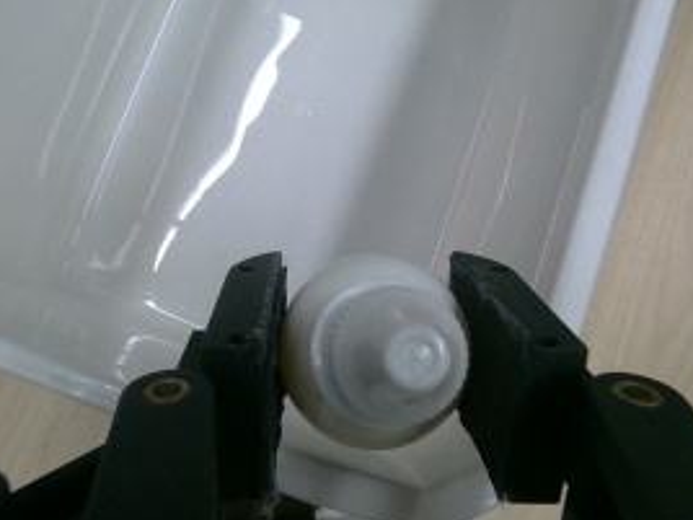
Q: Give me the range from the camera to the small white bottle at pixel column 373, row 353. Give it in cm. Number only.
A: 8.1
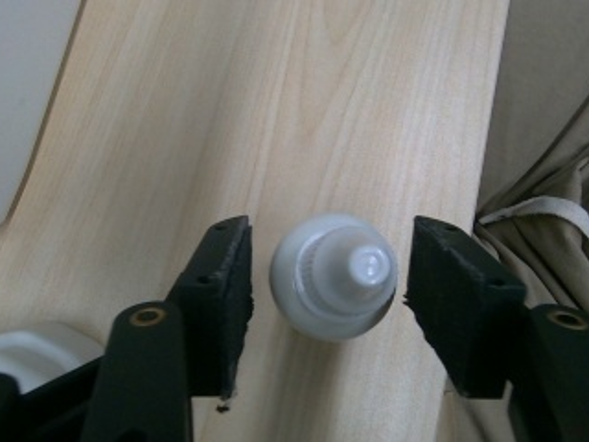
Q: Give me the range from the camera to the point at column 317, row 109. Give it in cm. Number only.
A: 15.5
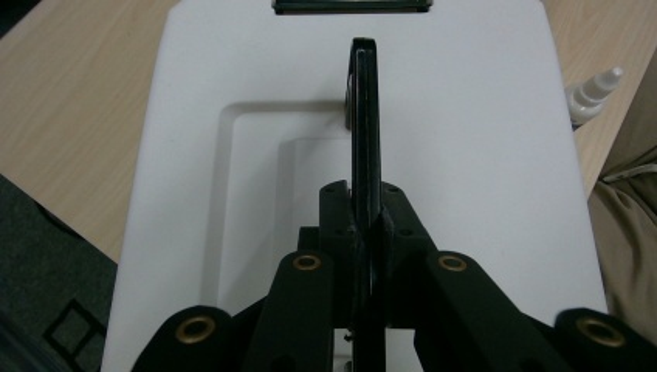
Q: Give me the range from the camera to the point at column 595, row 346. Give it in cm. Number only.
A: 5.3
